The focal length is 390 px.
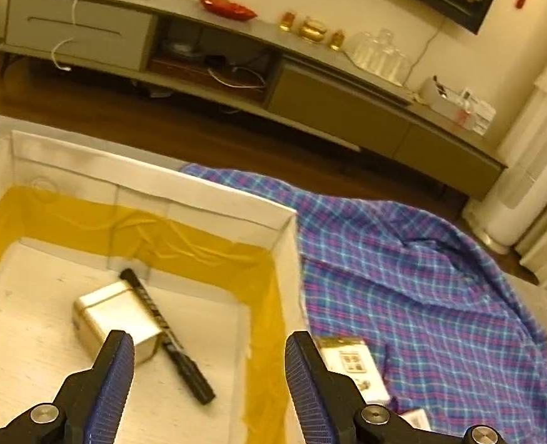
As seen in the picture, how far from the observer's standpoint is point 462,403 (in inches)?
14.42

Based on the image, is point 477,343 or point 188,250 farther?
point 477,343

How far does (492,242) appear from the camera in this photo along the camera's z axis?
1.810 meters

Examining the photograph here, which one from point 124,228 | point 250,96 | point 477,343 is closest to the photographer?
point 124,228

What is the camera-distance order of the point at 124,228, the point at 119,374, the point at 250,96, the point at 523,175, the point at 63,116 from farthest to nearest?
the point at 523,175, the point at 250,96, the point at 63,116, the point at 124,228, the point at 119,374

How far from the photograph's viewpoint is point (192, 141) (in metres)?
1.446

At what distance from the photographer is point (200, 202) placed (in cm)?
26.8

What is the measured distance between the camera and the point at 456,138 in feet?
5.090

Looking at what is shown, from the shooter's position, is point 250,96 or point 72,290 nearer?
point 72,290

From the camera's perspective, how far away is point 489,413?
0.368 metres

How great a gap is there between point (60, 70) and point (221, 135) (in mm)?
847

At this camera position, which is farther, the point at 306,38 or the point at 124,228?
the point at 306,38

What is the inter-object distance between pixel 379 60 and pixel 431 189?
748 millimetres

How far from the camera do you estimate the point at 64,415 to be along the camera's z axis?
0.068 m

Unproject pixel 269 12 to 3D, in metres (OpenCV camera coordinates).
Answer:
(0.017, -0.923, 1.526)

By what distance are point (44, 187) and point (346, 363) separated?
0.290 metres

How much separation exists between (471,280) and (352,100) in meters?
1.049

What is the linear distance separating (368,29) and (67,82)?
4.526ft

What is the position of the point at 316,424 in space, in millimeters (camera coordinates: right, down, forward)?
(12, 49, 85)

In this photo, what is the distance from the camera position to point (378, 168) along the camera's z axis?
6.048 feet

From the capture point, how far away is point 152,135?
137.7 cm

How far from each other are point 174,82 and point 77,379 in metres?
1.461

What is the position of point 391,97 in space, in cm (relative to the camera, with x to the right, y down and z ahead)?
(48.4, -49.5, 144.9)
